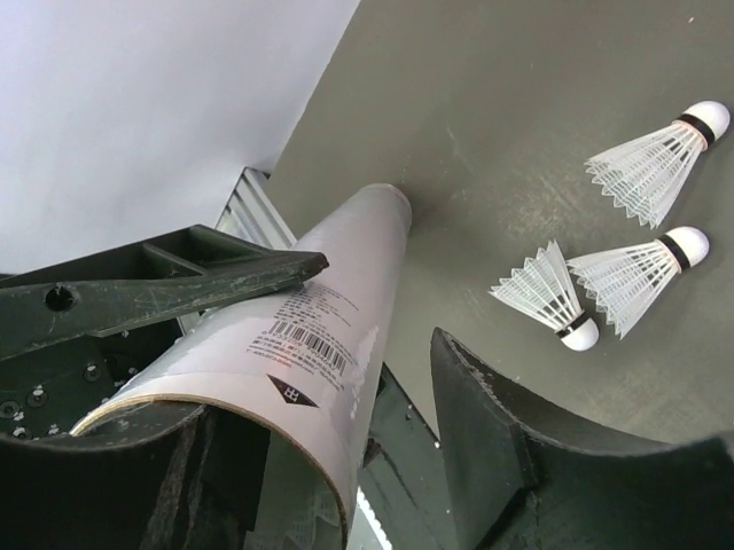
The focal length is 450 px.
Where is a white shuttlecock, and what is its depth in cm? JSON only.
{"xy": [539, 289], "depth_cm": 32.0}
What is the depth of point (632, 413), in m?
0.314
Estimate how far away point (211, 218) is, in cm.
72.1
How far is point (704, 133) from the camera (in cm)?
27.7
